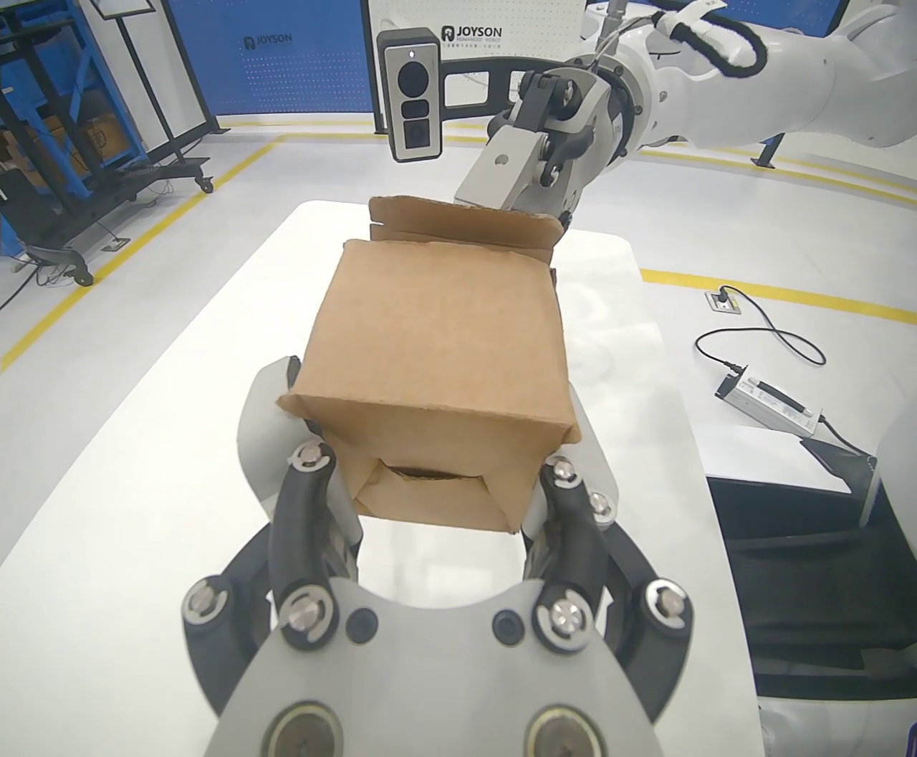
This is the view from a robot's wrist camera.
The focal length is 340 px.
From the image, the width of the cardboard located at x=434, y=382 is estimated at 0.074 m.
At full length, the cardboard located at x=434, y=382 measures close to 0.119 m.
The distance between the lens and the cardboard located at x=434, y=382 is 0.091 m.
